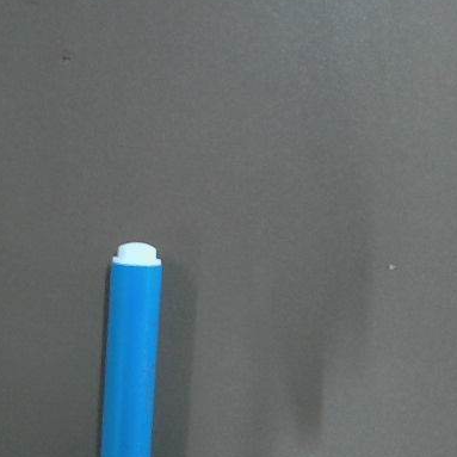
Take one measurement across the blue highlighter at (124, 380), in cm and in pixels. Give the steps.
Physical span ≈ 1.5 cm
Edge pixels: (105, 379), (154, 382)
Span in pixels = sqrt((154 - 105)^2 + (382 - 379)^2) = 49 px
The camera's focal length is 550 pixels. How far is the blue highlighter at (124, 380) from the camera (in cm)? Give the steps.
Distance = focal length * physical span / span in pixels = 550 * 1.5 / 49 = 16.8 cm
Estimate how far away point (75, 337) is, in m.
0.181
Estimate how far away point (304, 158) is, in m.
0.179
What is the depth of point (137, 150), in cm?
18.0
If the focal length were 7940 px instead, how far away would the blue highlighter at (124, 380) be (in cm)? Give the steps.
Distance = focal length * physical span / span in pixels = 7940 * 1.5 / 49 = 243.1 cm
